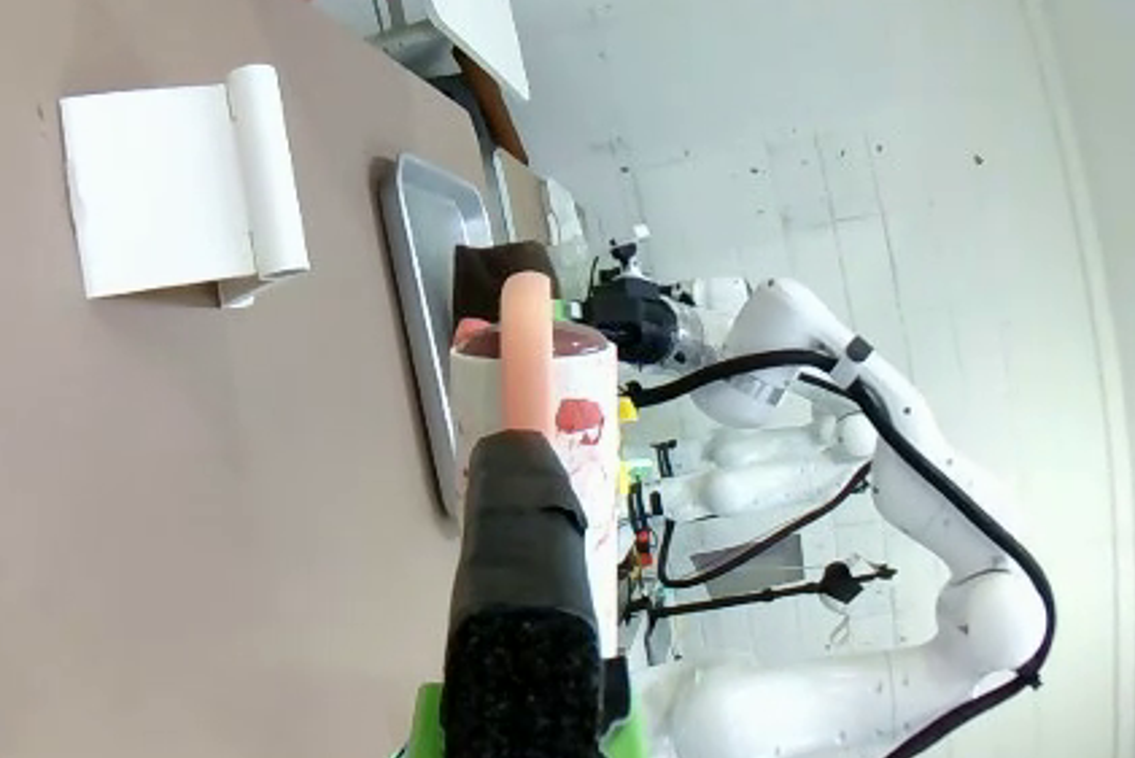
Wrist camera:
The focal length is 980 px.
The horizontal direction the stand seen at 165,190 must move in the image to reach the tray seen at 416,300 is right.
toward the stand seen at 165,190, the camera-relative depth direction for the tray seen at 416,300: closer
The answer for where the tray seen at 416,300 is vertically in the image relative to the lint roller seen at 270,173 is down.
